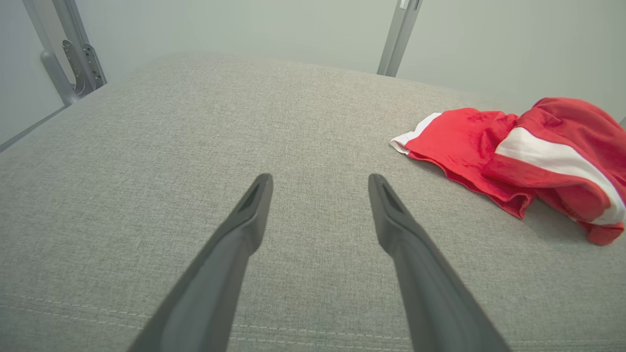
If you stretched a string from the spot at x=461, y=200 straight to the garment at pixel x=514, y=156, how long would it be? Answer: 6.6 cm.
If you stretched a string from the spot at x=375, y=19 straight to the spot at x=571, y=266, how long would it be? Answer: 74.2 cm.
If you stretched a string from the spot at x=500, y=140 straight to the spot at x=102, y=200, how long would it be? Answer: 40.8 cm.
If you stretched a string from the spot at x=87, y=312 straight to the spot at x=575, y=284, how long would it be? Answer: 38.2 cm.
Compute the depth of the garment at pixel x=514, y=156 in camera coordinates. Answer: 22.8 cm.
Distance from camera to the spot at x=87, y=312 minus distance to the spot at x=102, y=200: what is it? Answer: -4.5 cm.
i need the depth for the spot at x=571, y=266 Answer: 20.5 cm.
